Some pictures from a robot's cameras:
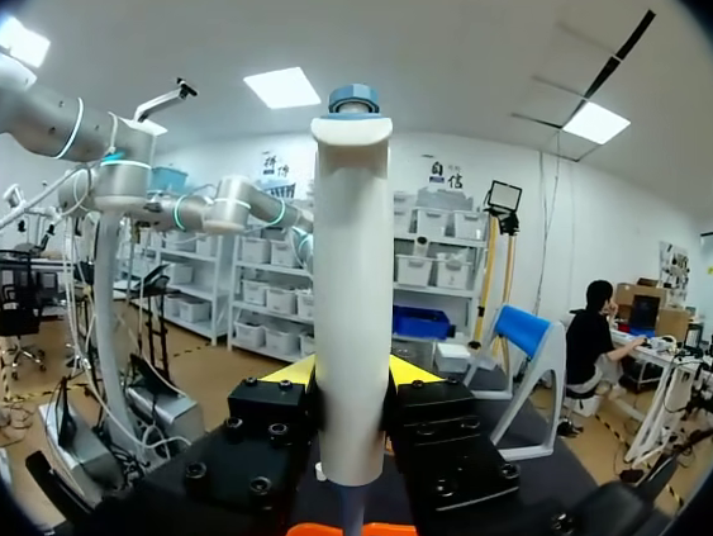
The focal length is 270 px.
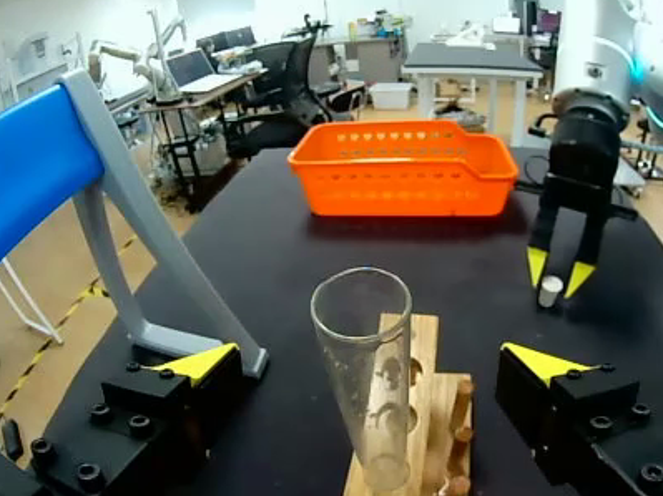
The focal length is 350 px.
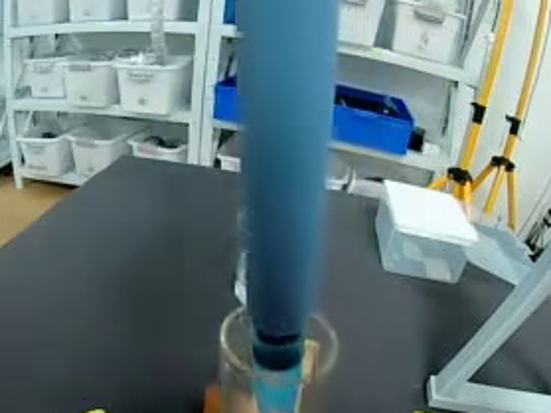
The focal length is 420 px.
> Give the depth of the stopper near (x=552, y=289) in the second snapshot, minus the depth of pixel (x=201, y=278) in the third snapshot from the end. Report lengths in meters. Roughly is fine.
-2.9
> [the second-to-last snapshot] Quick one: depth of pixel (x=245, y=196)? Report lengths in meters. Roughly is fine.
0.6
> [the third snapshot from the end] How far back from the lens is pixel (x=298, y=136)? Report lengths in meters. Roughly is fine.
3.0
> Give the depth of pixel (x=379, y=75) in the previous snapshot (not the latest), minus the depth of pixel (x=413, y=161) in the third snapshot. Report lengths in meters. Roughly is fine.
1.7
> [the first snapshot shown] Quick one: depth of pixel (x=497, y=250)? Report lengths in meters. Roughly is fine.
2.5
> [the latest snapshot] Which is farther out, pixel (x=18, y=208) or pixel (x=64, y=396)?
pixel (x=18, y=208)
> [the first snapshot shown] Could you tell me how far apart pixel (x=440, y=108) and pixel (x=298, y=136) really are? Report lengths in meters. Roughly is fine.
1.7
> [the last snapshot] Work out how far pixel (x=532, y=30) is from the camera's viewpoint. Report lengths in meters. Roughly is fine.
1.8
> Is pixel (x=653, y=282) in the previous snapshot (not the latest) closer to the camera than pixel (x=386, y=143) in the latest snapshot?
yes
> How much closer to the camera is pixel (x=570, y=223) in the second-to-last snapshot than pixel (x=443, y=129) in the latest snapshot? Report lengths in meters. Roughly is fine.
1.8
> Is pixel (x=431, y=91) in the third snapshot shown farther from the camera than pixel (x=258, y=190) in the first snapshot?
yes
